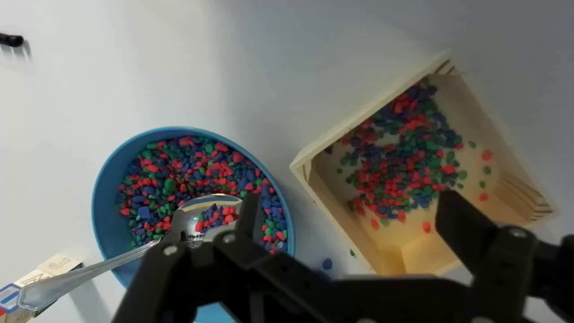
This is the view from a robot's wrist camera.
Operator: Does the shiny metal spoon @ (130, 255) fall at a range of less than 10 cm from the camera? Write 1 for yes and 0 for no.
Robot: 0
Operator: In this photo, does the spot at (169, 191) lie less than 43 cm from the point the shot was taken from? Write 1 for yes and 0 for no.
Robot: 1
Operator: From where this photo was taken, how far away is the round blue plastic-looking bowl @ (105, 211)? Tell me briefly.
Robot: 29 cm from the camera.
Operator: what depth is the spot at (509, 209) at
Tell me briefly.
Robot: Somewhere near 26 cm.
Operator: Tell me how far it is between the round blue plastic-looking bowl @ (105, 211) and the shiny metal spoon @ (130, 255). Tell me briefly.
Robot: Straight line: 5 cm.
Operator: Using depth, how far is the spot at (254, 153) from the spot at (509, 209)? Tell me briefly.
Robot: About 22 cm, straight-line.
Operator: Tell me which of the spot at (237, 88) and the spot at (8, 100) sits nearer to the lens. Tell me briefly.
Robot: Closer: the spot at (237, 88)
